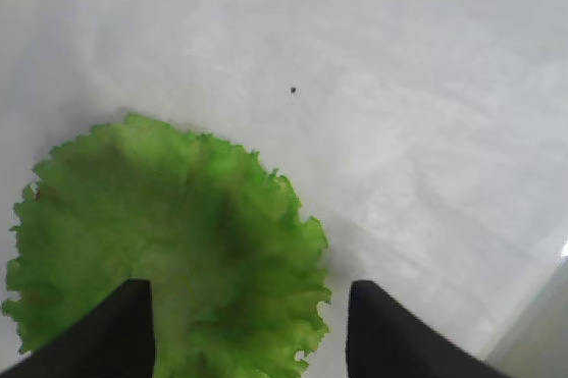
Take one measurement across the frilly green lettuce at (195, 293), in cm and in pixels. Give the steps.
True size ≈ 11.6 cm
Opposite edges: (38, 179), (302, 371)
Size in the image = sqrt((302 - 38)^2 + (371 - 179)^2) = 326 px
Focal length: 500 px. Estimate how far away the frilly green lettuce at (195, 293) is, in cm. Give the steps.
Depth = focal length * true size / size in the image = 500 * 11.6 / 326 = 17.8 cm
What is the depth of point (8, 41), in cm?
19.2
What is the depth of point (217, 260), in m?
0.17
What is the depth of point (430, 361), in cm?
8.1
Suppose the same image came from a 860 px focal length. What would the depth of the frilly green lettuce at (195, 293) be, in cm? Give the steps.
Depth = focal length * true size / size in the image = 860 * 11.6 / 326 = 30.6 cm
